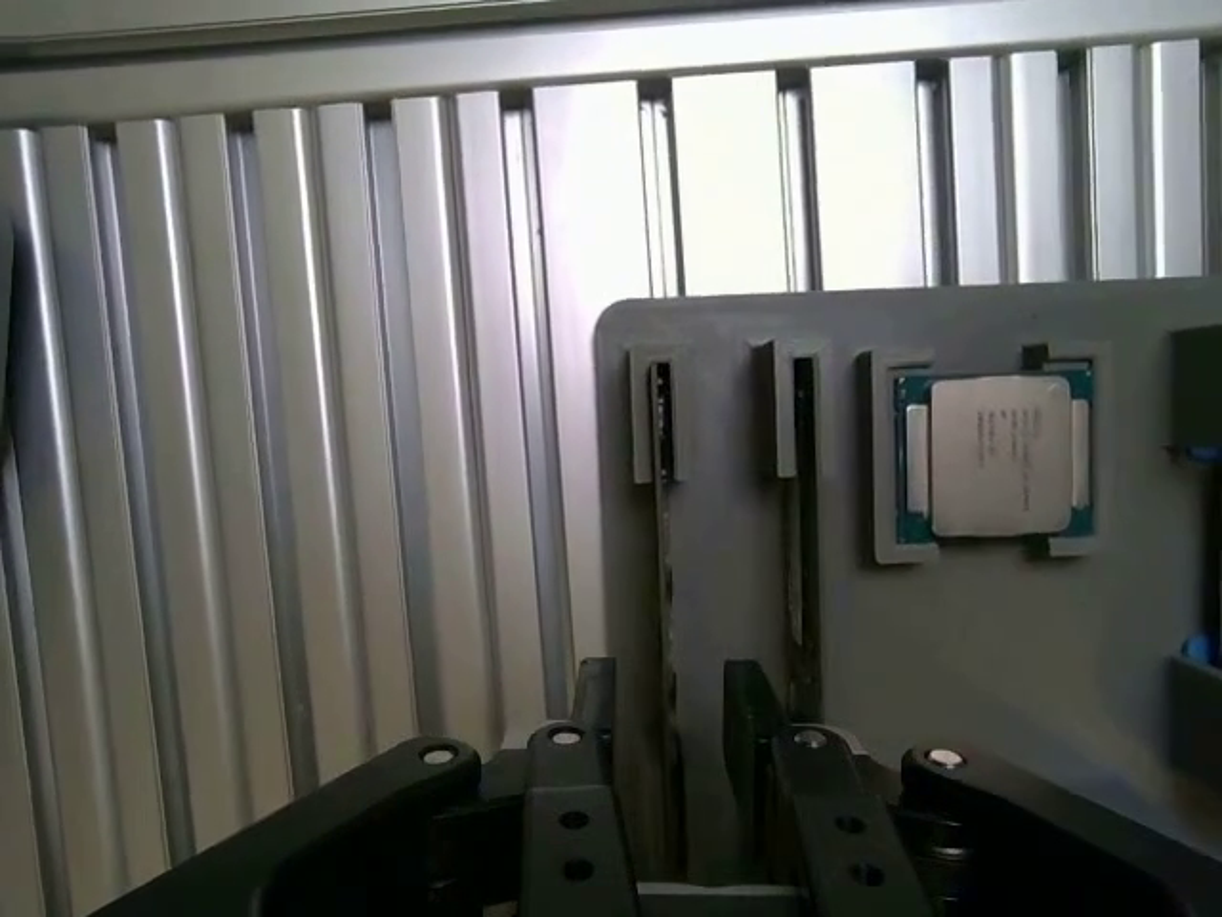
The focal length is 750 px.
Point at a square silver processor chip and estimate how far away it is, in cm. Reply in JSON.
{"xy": [999, 428], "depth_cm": 19.7}
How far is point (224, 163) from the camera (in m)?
0.22
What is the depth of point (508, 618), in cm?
22.4
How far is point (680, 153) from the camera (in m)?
0.22
